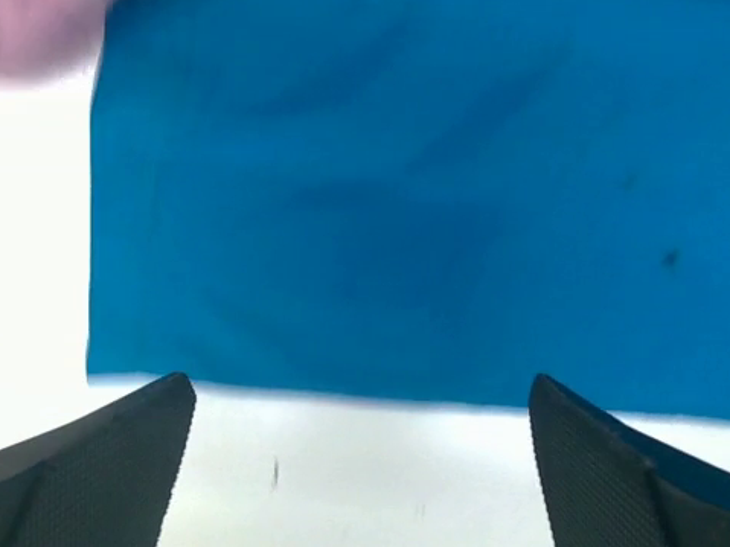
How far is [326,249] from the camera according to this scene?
24.5 cm

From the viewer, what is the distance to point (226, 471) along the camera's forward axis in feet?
0.900

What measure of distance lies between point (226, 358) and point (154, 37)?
126mm

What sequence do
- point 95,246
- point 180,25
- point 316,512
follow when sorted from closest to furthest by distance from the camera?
point 180,25 < point 95,246 < point 316,512

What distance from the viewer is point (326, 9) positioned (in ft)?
0.704

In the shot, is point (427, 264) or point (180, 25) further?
point (427, 264)

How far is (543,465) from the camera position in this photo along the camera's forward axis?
131mm

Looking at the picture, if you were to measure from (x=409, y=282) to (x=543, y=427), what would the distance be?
12.8 centimetres

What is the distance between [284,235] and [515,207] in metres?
0.095

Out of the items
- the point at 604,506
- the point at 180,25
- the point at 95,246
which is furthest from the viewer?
the point at 95,246

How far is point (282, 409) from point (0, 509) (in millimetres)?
196

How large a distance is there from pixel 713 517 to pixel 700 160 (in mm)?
224

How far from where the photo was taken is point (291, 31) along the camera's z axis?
21.6 cm

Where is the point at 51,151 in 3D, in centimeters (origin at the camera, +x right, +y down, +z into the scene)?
(-11.4, -4.4, 22.3)

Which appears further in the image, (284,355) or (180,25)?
(284,355)

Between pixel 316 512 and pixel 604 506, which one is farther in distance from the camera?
pixel 316 512

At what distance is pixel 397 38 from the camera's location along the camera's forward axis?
0.221m

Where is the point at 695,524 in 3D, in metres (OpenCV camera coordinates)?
(0.039, 0.029, 0.066)

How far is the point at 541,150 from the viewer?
241mm

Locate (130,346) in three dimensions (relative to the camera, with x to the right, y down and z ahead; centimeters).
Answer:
(-9.8, 3.1, 24.9)

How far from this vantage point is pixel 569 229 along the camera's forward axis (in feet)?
0.830

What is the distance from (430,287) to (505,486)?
4.63 inches

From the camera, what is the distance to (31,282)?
23.7 cm
